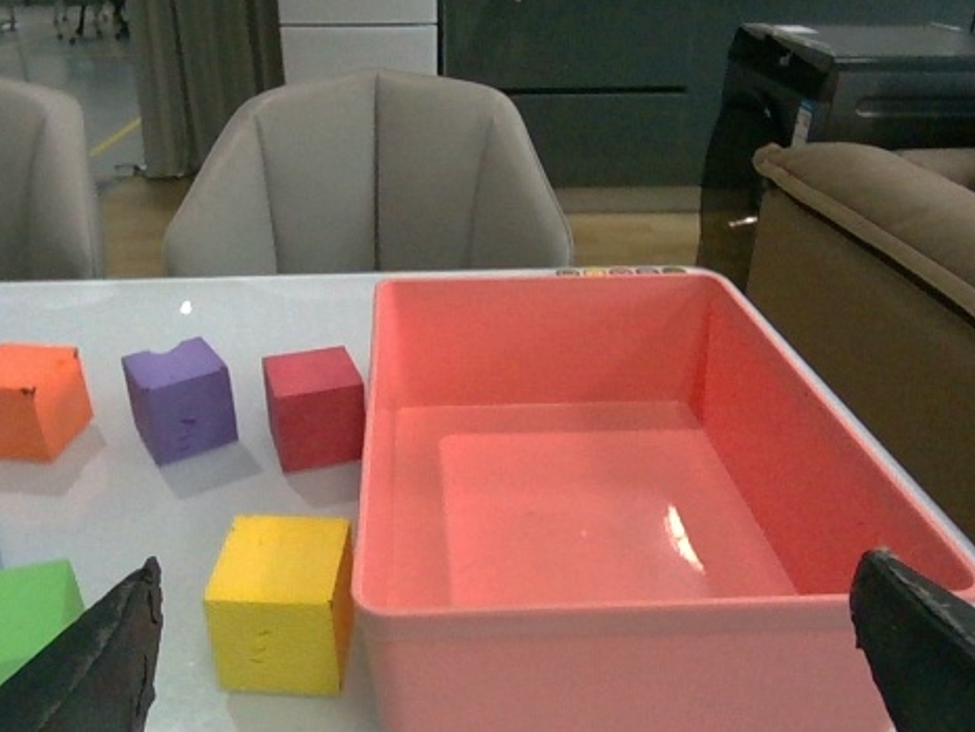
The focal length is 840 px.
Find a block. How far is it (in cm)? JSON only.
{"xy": [275, 597], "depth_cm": 37.8}
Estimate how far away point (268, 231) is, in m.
1.060
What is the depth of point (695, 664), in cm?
33.4
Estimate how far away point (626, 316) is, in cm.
60.5
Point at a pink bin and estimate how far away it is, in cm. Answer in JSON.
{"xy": [624, 507], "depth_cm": 53.2}
